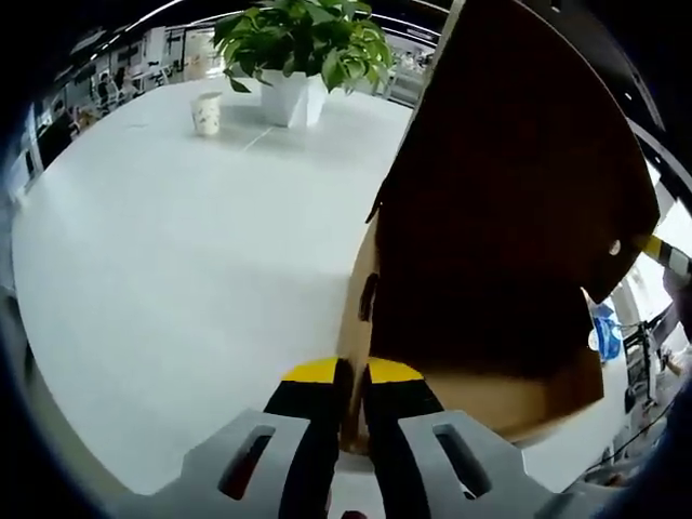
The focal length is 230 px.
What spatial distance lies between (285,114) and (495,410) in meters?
0.554

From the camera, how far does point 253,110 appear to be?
45.2 centimetres

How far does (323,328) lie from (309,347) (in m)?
0.022

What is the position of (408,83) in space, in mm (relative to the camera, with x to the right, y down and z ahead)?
(698, -2251, 2273)

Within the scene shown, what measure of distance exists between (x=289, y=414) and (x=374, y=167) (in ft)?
1.249

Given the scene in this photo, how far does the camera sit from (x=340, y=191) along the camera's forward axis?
0.306 metres

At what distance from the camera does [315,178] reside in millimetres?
312

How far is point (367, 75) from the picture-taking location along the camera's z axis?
0.366m

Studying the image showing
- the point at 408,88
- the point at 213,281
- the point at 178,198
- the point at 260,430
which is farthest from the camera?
the point at 408,88

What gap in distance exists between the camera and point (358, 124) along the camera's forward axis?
497 millimetres

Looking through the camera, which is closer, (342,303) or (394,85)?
(342,303)

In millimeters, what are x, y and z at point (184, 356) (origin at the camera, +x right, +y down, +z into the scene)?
(-141, 82, 137)

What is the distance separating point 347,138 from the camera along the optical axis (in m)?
0.426

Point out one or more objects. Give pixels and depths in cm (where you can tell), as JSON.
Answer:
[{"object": "potted plant", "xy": [297, 49]}, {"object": "white desk", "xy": [162, 249], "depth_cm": 18.6}, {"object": "box", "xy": [476, 324]}, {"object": "cup", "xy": [205, 112], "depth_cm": 29.7}, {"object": "lid", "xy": [519, 151]}]

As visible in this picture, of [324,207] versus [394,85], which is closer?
[324,207]

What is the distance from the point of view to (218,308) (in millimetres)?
172

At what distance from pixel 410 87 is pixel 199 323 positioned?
3.233m

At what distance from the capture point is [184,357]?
13.6 cm
